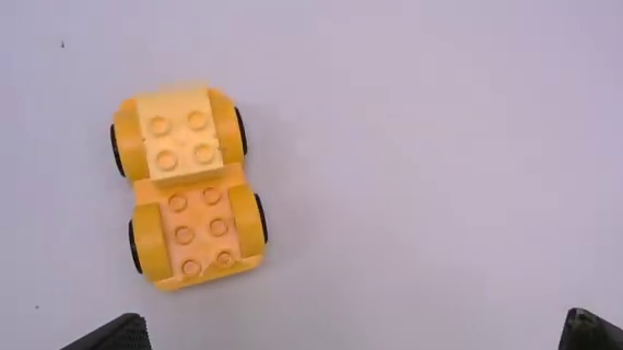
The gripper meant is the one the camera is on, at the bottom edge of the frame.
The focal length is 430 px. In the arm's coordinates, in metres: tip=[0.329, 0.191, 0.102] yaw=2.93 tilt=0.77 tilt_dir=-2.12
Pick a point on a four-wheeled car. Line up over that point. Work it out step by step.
Four-wheeled car: pixel (186, 228)
Spot straight below the gripper: (275, 312)
Offset right in the picture ≈ -0.045 m
Offset up in the picture ≈ 0.039 m
Picture right, in the arm's axes = (cos(yaw), sin(yaw)) = (cos(2.93), sin(2.93)) = (-0.978, 0.210)
Picture up, in the arm's axes = (-sin(yaw), cos(yaw)) = (-0.210, -0.978)
Move = offset right × picture right + offset up × picture up = -0.045 × (-0.978, 0.210) + 0.039 × (-0.210, -0.978) = (0.036, -0.048) m
New position = tip + move = (0.329, 0.191) + (0.036, -0.048) = (0.365, 0.143) m
Length of the move = √(0.036² + (-0.048)²) = 0.060 m
Lined up already (within 0.02 m)? 0.060 ≥ 0.02, so no
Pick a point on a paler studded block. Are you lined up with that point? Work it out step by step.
Paler studded block: pixel (181, 135)
Spot straight below the gripper: (275, 312)
Offset right in the picture ≈ -0.050 m
Offset up in the picture ≈ 0.078 m
Picture right, in the arm's axes = (cos(yaw), sin(yaw)) = (cos(2.93), sin(2.93)) = (-0.978, 0.210)
Picture up, in the arm's axes = (-sin(yaw), cos(yaw)) = (-0.210, -0.978)
Move = offset right × picture right + offset up × picture up = -0.050 × (-0.978, 0.210) + 0.078 × (-0.210, -0.978) = (0.033, -0.087) m
New position = tip + move = (0.329, 0.191) + (0.033, -0.087) = (0.362, 0.104) m
Length of the move = √(0.033² + (-0.087)²) = 0.093 m
Lined up (within 0.02 m)? 0.093 ≥ 0.02, so no
